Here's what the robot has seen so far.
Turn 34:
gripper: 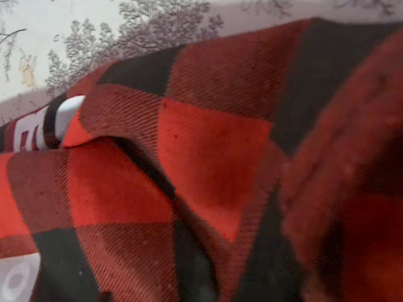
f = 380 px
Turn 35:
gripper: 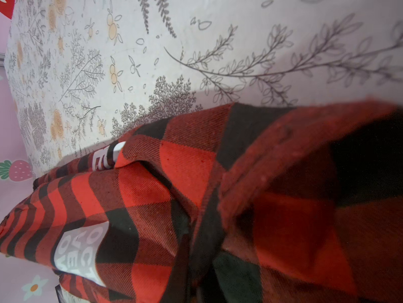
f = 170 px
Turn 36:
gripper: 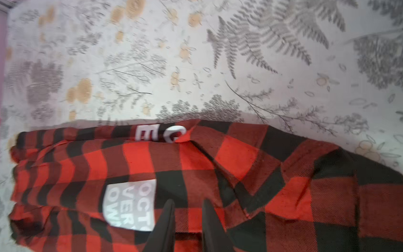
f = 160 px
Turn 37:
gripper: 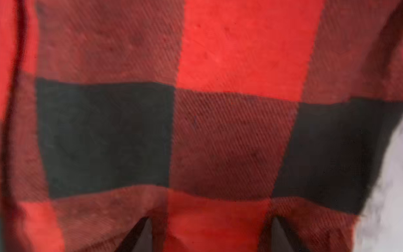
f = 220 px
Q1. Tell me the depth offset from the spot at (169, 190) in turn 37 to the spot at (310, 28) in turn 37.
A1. -0.9 inches

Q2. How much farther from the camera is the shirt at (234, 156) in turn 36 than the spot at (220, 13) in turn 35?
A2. 3.4 inches

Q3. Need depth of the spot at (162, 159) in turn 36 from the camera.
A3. 7.5 inches

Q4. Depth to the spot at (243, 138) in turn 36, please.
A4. 6.8 inches

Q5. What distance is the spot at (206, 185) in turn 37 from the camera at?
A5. 3.8 inches

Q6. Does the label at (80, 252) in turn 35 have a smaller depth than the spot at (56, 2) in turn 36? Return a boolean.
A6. true

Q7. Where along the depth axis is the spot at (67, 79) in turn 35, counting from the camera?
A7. 8.7 inches

